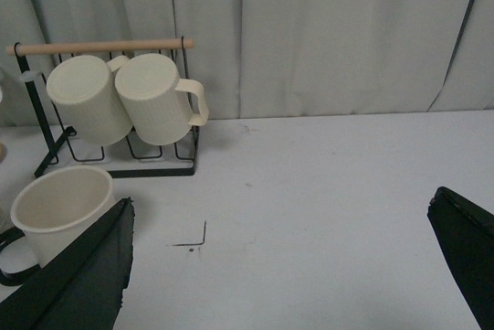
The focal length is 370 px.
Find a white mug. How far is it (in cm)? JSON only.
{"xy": [79, 84], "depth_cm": 42.3}
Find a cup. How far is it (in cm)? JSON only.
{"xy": [64, 201], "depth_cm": 40.6}
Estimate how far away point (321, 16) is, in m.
0.530
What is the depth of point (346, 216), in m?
0.446
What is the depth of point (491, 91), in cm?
62.6
